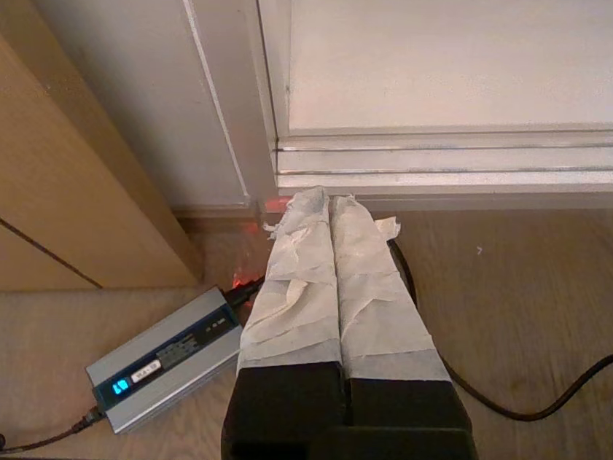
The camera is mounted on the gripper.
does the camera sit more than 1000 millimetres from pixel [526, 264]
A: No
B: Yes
A
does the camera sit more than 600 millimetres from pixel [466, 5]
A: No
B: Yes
B
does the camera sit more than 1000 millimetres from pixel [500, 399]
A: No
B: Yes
A
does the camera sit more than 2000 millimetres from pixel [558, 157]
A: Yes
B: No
B
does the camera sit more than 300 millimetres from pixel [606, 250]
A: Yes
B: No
A
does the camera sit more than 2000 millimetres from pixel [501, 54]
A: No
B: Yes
A
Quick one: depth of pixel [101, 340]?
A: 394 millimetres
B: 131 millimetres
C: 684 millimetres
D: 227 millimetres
C
